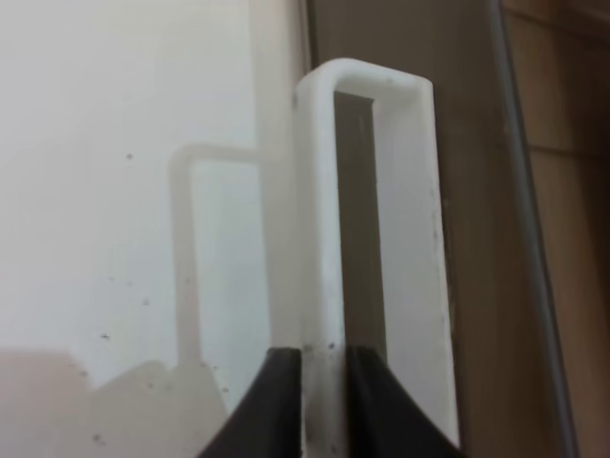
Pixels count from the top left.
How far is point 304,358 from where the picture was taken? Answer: about 10.9 cm
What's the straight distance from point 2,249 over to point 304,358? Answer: about 8.5 cm
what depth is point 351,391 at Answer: about 10.4 cm
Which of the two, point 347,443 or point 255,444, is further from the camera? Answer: point 347,443
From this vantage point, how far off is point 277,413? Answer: about 9.0 cm
